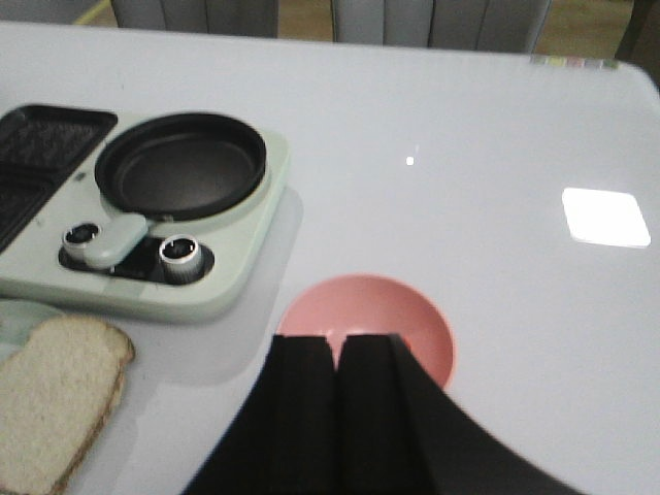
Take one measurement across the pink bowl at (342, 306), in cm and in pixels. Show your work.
Real span ≈ 12.8 cm
Opposite edges: (290, 305), (453, 340)
Apparent span = sqrt((453 - 290)^2 + (340 - 305)^2) = 167 px
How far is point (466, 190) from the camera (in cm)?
58.8
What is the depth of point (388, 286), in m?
0.42
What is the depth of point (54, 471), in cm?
33.8
